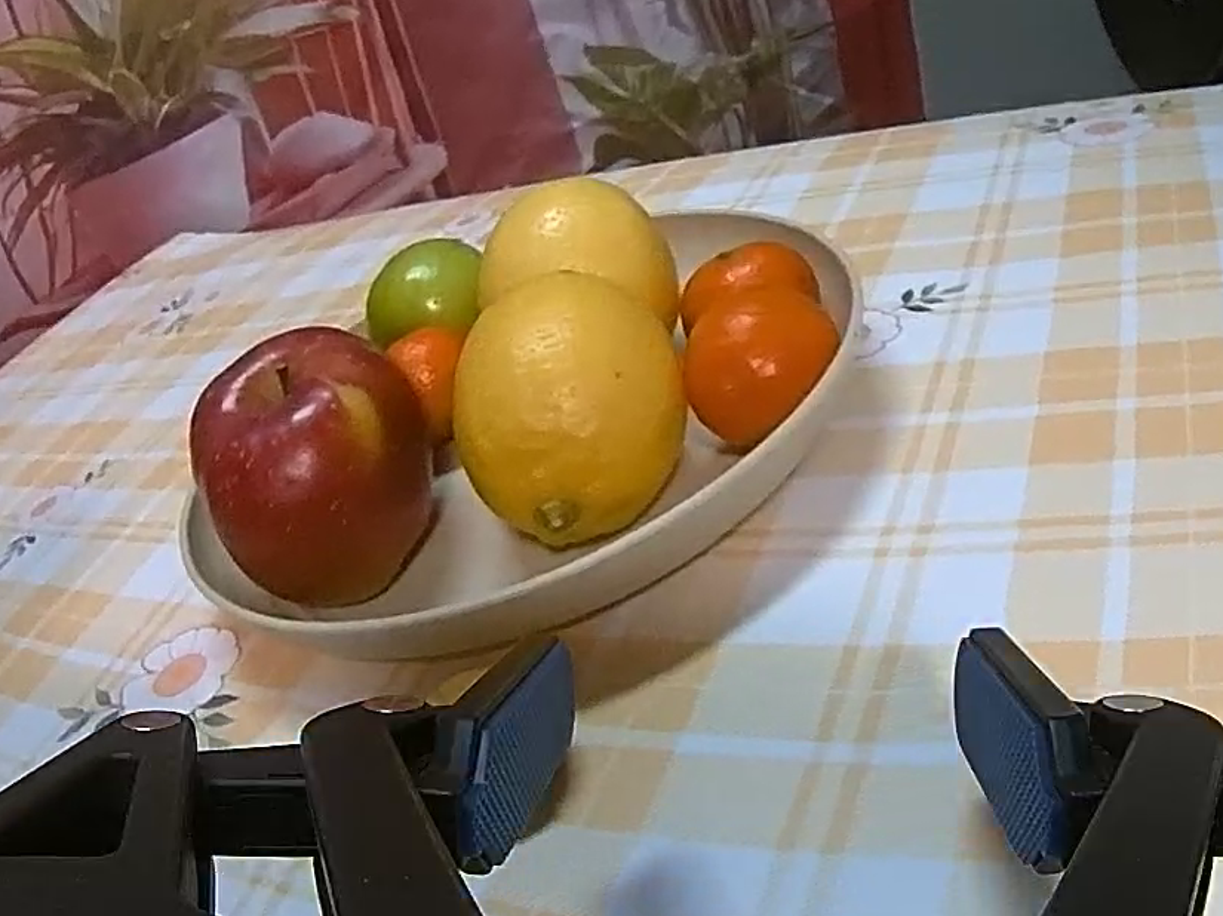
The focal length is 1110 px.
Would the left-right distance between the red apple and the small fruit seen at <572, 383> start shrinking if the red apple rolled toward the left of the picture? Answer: no
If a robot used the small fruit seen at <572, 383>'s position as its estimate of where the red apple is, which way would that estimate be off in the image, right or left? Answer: right
